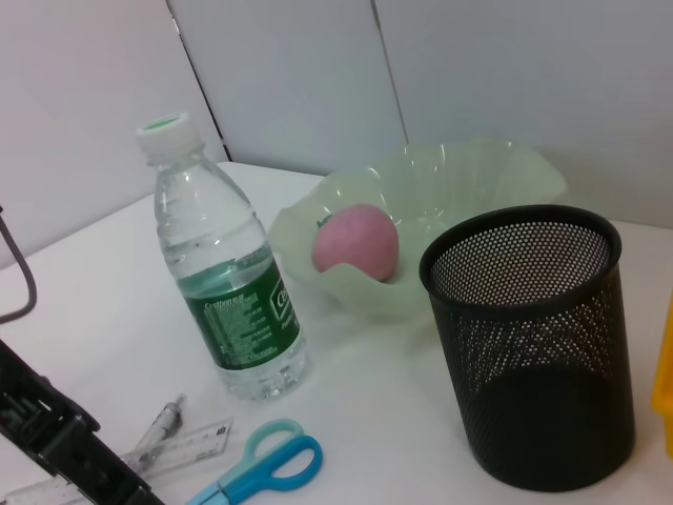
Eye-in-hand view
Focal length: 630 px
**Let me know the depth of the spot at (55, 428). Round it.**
Its depth is about 27 cm.

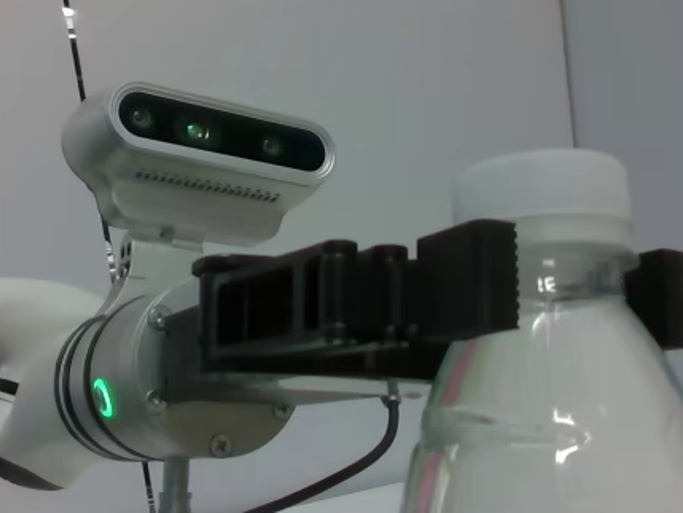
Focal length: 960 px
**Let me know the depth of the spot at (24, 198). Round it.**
Its depth is about 72 cm.

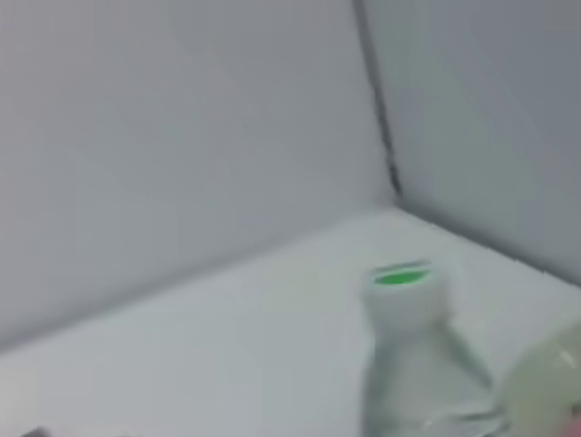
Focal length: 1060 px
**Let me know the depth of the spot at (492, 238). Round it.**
Its depth is about 84 cm.

